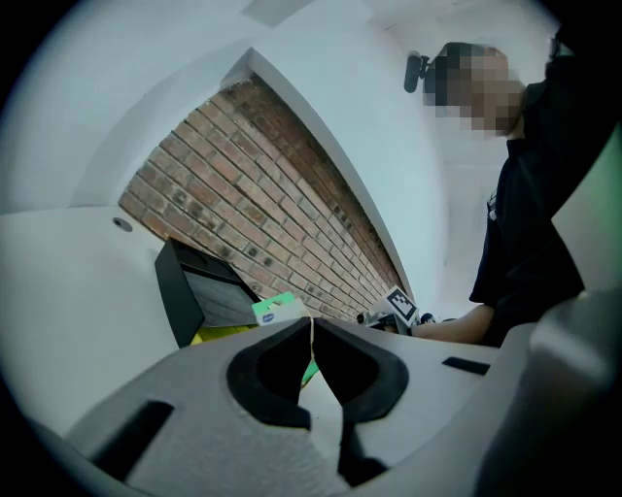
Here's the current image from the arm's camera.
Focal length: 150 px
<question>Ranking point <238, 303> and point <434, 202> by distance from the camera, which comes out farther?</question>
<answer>point <434, 202></answer>
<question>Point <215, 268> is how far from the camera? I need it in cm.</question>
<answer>~34.1 centimetres</answer>
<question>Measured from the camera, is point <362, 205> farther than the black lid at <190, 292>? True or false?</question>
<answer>true</answer>
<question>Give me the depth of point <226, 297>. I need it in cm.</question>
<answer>~28.9 centimetres</answer>
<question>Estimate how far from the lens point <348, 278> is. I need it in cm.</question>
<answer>~92.6 centimetres</answer>
